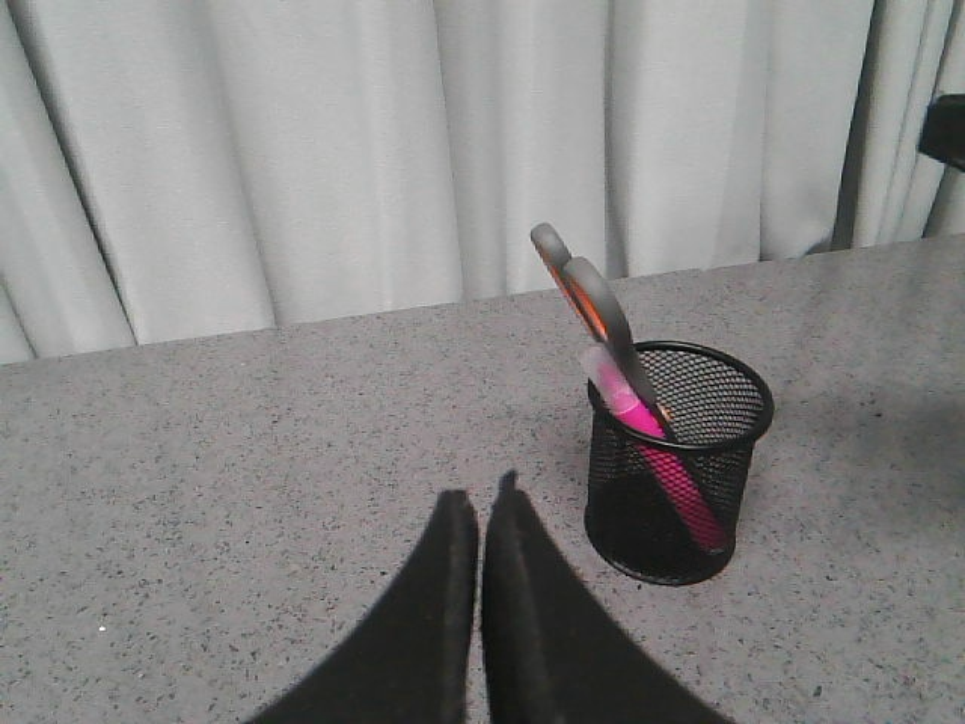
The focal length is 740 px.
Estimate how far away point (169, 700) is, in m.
0.336
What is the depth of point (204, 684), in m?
0.342
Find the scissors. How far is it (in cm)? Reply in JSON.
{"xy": [588, 293], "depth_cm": 32.5}
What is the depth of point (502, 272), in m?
0.652
